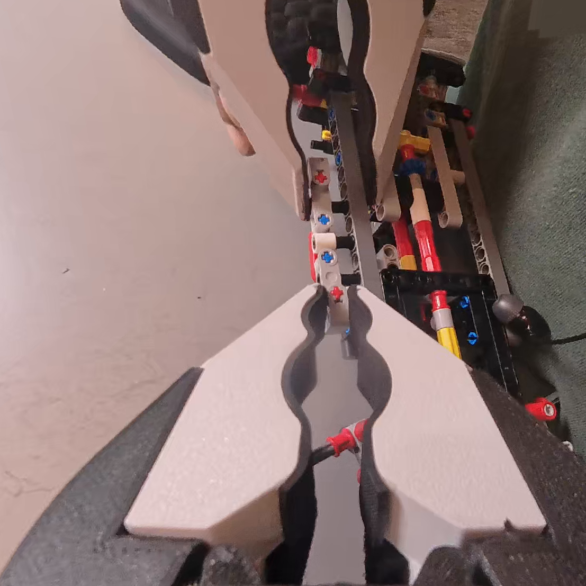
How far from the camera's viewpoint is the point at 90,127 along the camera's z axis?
0.803 ft

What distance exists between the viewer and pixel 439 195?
19.4 centimetres

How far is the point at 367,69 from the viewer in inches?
5.81

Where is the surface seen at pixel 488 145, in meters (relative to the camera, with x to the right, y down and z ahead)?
(0.093, -0.068, 0.196)

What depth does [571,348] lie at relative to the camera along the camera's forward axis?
14.9 centimetres

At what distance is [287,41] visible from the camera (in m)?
0.27

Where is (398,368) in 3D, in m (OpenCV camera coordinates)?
(0.025, 0.017, 0.093)

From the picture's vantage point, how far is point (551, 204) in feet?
0.51

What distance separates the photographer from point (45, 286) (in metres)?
0.20

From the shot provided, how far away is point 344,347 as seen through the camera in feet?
0.54

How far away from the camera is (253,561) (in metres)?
0.07

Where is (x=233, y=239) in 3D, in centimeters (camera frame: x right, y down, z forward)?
(-2.7, -2.6, 22.6)

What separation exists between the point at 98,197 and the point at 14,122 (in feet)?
0.19
